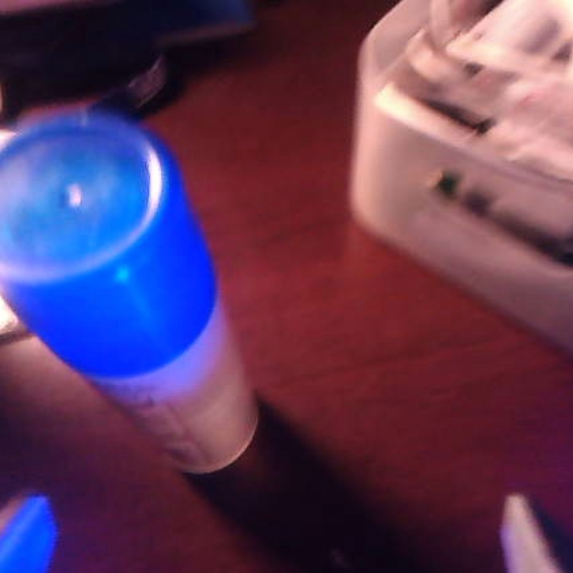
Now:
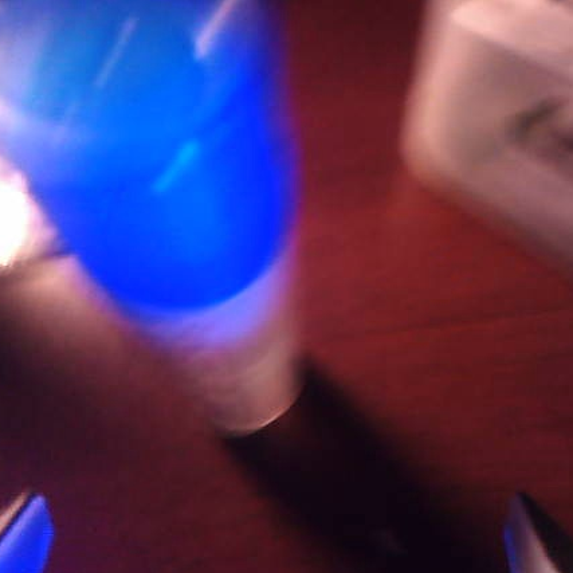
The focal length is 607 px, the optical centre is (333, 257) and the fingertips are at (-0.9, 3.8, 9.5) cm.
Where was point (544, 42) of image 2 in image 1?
[442, 123]
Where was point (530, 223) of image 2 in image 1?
[452, 270]
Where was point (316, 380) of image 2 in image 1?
[272, 420]
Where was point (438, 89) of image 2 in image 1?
[364, 162]
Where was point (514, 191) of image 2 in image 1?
[434, 244]
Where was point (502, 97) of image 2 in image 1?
[415, 167]
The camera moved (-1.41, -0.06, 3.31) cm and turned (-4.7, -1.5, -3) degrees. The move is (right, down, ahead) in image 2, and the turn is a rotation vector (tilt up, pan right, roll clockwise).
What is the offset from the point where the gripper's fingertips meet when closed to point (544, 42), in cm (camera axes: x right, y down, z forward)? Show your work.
Same point in image 1: (442, 123)
Lens distortion: small
With the camera's turn undone = (442, 123) rotated by (4.7, 1.5, 3) degrees = (469, 75)
Parallax in x = 469 - 544 = -75 px
Pixels from centre = 469 - 333 = 136 px
Depth = (focal length · move right - pixels from centre · move ahead) / parallax = (607 · (-1.41) - 136 · 3.31) / (-75) = (-855.87 - 450.16) / (-75) = -1306.03 / (-75) = 17.4 cm
Right of the camera = (x - centre x) · depth / focal length = (544 - 333) · 17.4 / 607 = 6.0 cm
Down from the camera = (y - centre y) · depth / focal length = (42 - 257) · 17.4 / 607 = -6.2 cm
Offset = (right, down, depth) - fingertips = (6.0, -6.2, 17.4) - (-0.9, 3.8, 9.5) = (6.9, -10.0, 7.9) cm
Between the fingers? no
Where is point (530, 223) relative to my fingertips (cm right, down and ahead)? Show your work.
Same point in image 1: (452, 270)
Lens distortion: small
With the camera's turn undone = (452, 270) rotated by (4.7, 1.5, 3) degrees = (469, 227)
Parallax in x = 469 - 530 = -61 px
Pixels from centre = 469 - 333 = 136 px
Depth = (focal length · move right - pixels from centre · move ahead) / parallax = (607 · (-1.41) - 136 · 3.31) / (-61) = (-855.87 - 450.16) / (-61) = -1306.03 / (-61) = 21.4 cm
Right of the camera = (x - centre x) · depth / focal length = (530 - 333) · 21.4 / 607 = 6.9 cm
Down from the camera = (y - centre y) · depth / focal length = (223 - 257) · 21.4 / 607 = -1.2 cm
Offset = (right, down, depth) - fingertips = (6.9, -1.2, 21.4) - (-0.9, 3.8, 9.5) = (7.8, -5.0, 11.9) cm
Between the fingers? no
